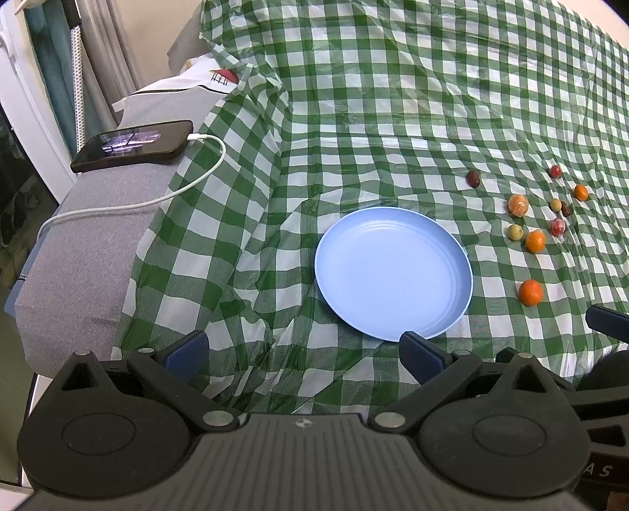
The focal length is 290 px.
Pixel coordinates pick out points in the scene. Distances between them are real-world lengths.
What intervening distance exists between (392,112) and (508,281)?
42.7 cm

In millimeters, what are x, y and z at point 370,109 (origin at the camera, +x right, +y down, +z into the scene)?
(140, -332, 563)

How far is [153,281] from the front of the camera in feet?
0.735

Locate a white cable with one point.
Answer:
(184, 188)

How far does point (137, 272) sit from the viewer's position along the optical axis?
8.54 inches

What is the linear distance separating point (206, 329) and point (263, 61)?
57.5 centimetres

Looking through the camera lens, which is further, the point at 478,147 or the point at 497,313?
the point at 478,147

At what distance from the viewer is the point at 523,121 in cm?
51.7

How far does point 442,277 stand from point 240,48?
0.615 metres

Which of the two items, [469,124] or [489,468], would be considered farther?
[469,124]

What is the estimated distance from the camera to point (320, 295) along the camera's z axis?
33.5cm

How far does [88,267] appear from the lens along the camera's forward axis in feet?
0.662

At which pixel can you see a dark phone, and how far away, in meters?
(133, 145), 0.286 meters

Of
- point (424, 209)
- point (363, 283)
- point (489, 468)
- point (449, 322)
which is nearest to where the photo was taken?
point (489, 468)

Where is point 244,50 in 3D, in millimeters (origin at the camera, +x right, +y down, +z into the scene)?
(-137, -471, 515)

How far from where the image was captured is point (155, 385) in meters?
0.069

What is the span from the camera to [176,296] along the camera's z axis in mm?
226

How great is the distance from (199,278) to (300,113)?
1.606 feet

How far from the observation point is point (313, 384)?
27.4cm
